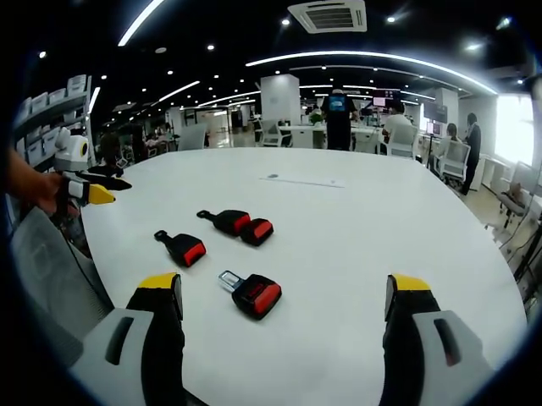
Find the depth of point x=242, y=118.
~589.2 cm

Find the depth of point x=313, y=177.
~65.0 cm

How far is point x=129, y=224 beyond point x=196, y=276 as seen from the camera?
~15.2 cm

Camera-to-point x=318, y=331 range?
~16.5 cm

